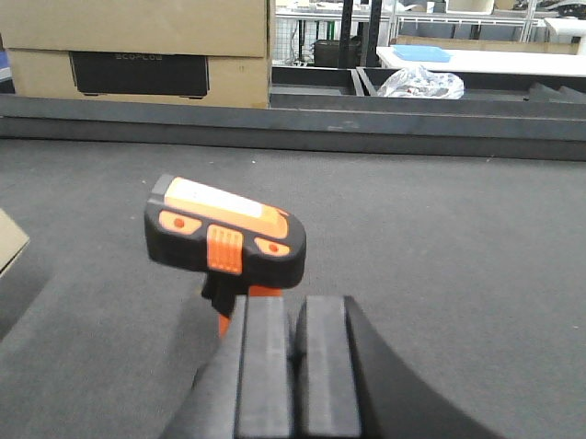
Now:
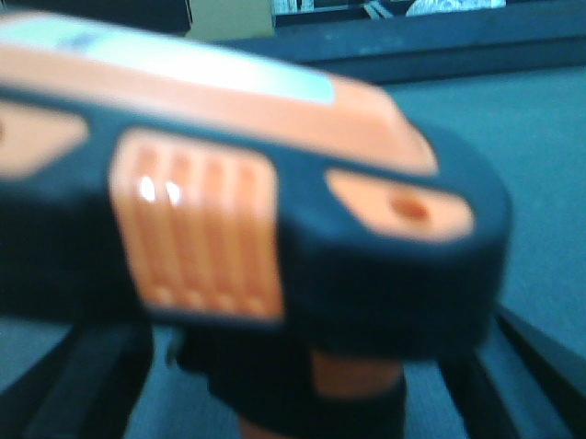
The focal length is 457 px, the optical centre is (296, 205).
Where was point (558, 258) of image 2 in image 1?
[406, 282]
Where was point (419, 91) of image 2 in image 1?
[366, 162]
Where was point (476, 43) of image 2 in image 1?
[410, 133]
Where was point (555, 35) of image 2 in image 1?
[466, 134]
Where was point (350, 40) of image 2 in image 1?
[321, 120]
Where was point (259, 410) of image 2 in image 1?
[233, 294]
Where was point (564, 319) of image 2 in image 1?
[394, 312]
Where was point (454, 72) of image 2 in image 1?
[395, 150]
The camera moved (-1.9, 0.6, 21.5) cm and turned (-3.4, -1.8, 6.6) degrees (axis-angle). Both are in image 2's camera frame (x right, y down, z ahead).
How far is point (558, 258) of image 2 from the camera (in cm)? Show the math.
In image 1: (406, 282)
Lens distortion: small
Without the rotation = (406, 282) rotated by (3.4, 1.8, -6.6) degrees = (427, 241)
Parallax in x = 427 − 558 = -131 px
Pixels from centre = 427 − 296 = 131 px
Depth = (focal length × move right − pixels from centre × move ahead) ÷ parallax = (457 × (-1.9) − 131 × 21.5) ÷ (-131) = (-868.3 − 2816.5) ÷ (-131) = -3684.8 ÷ (-131) = 28.1 cm
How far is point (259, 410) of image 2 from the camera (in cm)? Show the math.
In image 1: (233, 294)
Lens distortion: small
Without the rotation = (233, 294) rotated by (3.4, 1.8, -6.6) degrees = (257, 272)
Parallax in y = 272 − 410 = -138 px
Pixels from centre = 272 − 205 = 67 px
Depth = (focal length × move down − pixels from centre × move ahead) ÷ parallax = (457 × 0.6 − 67 × 21.5) ÷ (-138) = (274.2 − 1440.5) ÷ (-138) = -1166.3 ÷ (-138) = 8.5 cm
